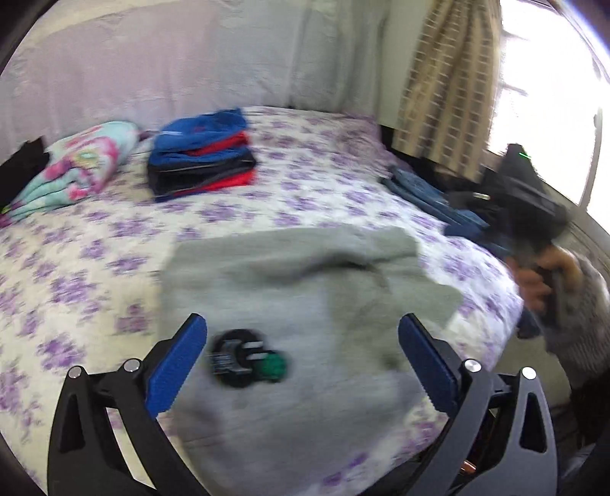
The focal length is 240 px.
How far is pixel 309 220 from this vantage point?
409 millimetres

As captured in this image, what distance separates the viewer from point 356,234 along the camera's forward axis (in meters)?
0.202

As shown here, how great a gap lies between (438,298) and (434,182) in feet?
2.594

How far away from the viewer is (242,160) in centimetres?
47.3

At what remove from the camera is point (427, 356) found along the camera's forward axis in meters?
0.077

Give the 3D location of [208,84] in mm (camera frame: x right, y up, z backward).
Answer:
(-337, 602, -642)

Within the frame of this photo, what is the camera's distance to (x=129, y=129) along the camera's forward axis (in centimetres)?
56.0

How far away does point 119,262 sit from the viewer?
0.253 metres

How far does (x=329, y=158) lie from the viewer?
78.4cm

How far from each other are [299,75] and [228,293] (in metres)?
0.925

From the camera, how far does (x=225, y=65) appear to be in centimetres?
61.8

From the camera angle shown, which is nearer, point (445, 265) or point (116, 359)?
point (116, 359)

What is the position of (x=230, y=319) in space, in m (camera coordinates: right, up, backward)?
(-0.047, -0.044, -0.144)

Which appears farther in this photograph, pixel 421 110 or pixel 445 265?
pixel 421 110

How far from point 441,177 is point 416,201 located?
1.191 feet

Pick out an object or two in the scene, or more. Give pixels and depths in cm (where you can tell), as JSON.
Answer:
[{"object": "bed", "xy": [95, 237]}, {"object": "grey pants", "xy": [305, 305], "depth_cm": 15.6}, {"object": "pastel blanket", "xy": [84, 160]}]

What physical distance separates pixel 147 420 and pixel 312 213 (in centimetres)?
41.6

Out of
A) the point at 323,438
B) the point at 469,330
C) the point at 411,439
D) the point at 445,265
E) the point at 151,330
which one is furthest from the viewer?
the point at 445,265
